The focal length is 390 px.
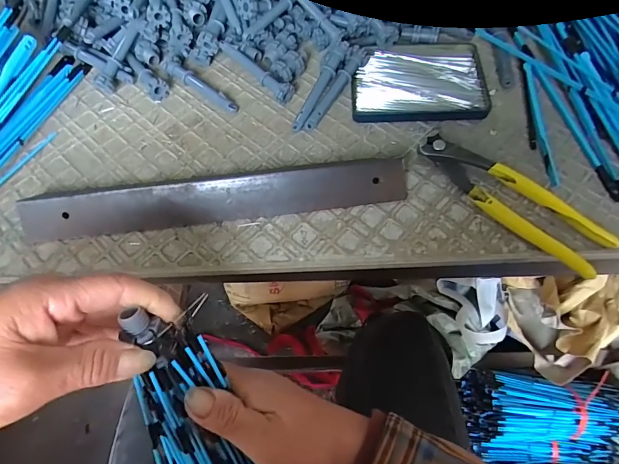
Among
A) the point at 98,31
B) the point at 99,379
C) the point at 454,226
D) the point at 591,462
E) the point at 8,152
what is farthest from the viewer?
the point at 591,462

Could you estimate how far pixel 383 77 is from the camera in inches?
15.69

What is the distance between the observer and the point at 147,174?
0.360 metres

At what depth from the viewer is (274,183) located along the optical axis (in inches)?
12.72

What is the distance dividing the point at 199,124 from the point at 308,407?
0.276m

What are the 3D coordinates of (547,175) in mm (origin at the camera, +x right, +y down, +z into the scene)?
(205, -48, 340)

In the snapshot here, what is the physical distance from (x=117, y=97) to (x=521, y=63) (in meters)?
0.410

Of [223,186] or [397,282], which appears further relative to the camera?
[397,282]

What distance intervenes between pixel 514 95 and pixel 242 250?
0.299 meters

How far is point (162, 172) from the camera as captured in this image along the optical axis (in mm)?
361

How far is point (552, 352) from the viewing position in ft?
2.584

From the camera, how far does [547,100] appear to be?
1.247 ft

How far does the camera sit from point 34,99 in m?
0.384

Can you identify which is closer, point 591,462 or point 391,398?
point 391,398

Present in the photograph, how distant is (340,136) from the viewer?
1.222ft

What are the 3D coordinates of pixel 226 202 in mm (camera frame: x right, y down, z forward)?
(-69, -24, 326)

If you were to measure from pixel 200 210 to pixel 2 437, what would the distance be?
41.05 inches

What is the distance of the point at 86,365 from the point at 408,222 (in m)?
0.244

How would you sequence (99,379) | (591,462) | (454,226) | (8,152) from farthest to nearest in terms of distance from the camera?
(591,462) > (8,152) > (454,226) > (99,379)

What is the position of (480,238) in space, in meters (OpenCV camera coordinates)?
(0.137, 0.005, 0.316)

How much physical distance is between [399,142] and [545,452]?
81.7 cm

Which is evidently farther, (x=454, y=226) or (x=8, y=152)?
(x=8, y=152)

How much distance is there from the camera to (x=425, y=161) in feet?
1.156
